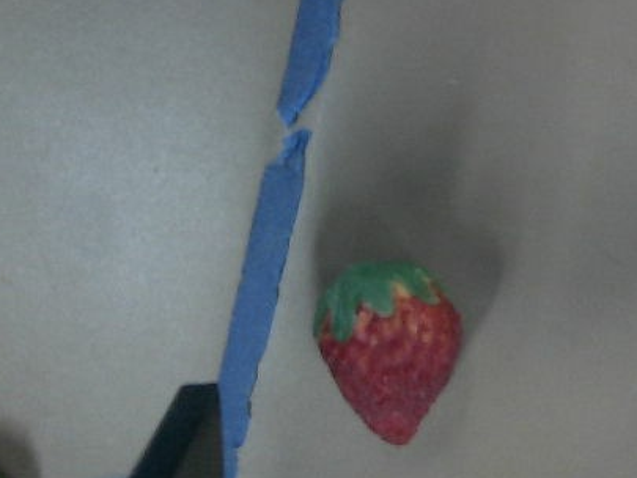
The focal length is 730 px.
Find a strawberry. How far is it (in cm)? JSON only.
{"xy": [386, 321], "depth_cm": 14.7}
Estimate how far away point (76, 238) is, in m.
0.174
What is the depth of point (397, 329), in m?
0.147
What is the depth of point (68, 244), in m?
0.174
